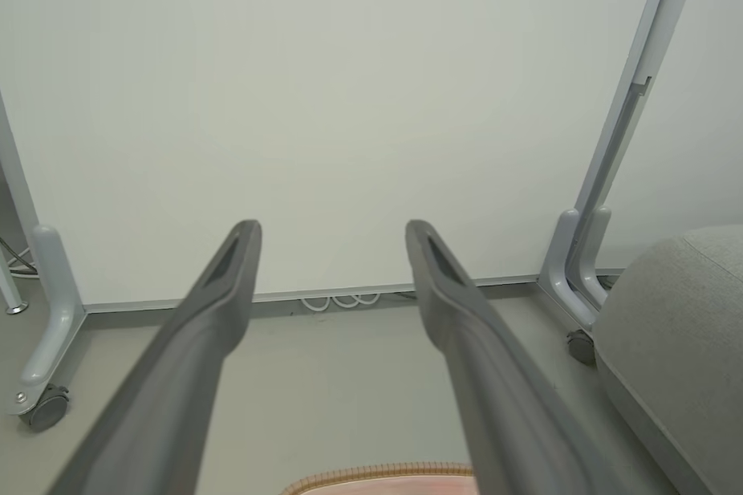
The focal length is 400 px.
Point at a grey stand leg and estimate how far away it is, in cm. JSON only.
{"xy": [54, 265], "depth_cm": 64.2}
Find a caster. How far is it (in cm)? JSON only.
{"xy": [46, 413], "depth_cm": 56.7}
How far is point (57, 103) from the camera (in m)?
0.542
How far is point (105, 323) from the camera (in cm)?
76.7
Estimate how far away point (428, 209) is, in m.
0.724
